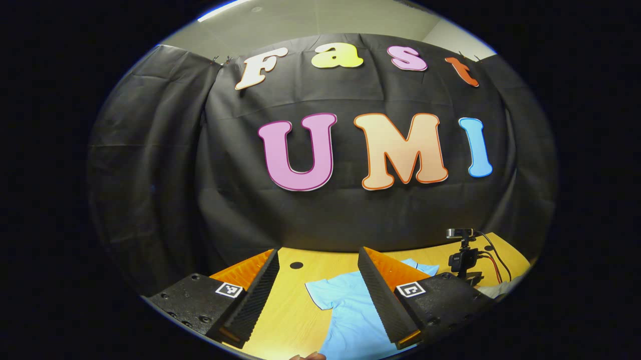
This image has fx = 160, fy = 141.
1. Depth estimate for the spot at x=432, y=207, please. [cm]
47.4 cm
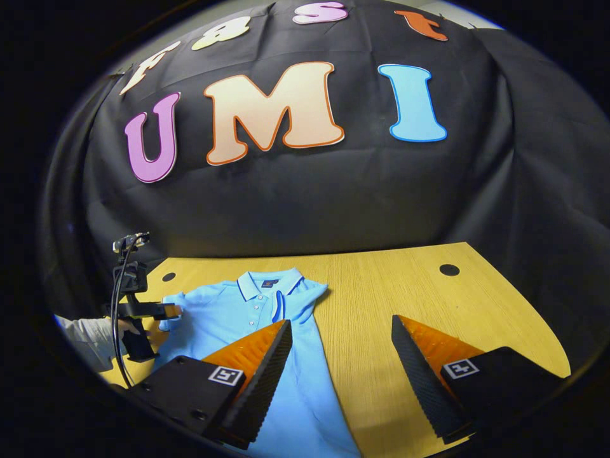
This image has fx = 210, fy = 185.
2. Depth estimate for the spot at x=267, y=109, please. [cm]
42.6 cm
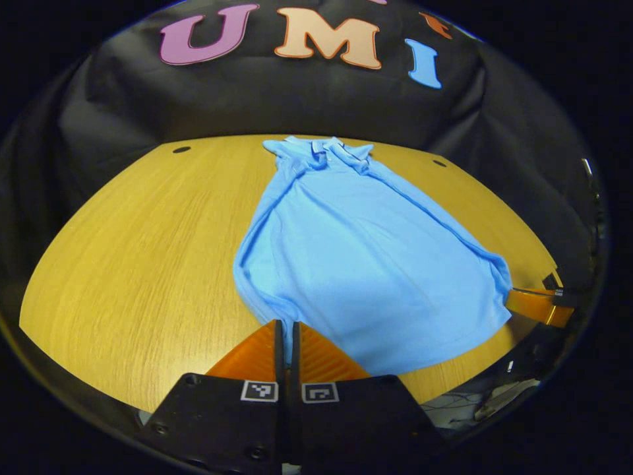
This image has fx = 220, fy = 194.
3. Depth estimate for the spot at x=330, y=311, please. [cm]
16.3 cm
